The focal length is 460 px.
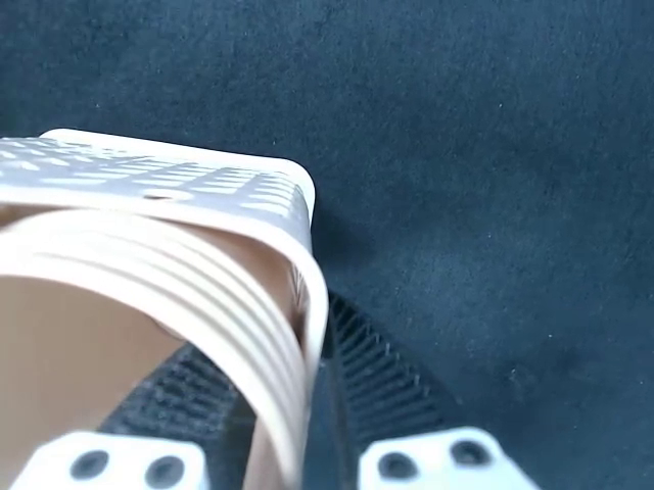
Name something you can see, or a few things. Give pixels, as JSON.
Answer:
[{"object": "paper cups", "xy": [184, 275]}]

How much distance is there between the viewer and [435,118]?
254 mm

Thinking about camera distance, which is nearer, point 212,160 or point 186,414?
point 186,414

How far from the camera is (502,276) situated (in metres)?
0.277

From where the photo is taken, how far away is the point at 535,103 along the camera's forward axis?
256 mm

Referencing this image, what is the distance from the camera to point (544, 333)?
0.286 m

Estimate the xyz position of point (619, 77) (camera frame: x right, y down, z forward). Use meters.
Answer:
(0.165, -0.089, 0.257)

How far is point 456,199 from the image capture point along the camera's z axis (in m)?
0.264

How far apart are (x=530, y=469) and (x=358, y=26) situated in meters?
0.296

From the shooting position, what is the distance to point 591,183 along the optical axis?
26.7cm

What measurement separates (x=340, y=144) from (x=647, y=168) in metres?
0.178

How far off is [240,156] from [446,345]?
16.6cm

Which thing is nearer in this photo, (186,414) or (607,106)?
(186,414)

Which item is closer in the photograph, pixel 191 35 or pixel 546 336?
pixel 191 35

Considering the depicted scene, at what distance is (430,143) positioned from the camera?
0.841 feet

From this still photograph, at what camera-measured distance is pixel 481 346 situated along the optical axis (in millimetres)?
286

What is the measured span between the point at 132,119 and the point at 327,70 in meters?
0.105

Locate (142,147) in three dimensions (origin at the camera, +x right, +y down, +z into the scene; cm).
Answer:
(-9.3, -4.7, 24.4)
